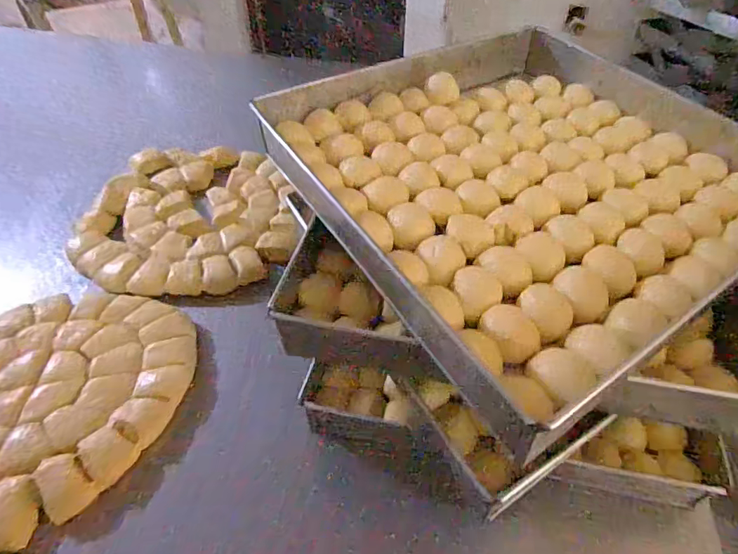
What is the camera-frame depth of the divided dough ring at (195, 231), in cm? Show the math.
Edges: (68, 240), (298, 239)
Physical span parallel to the image plane: about 33.6 cm
Span in the image = sqrt((298 - 68)^2 + (240 - 239)^2) = 230 px
Focal length: about 470 px
Depth = focal length * physical span / span in the image = 470 * 33.6 / 230 = 68.7 cm
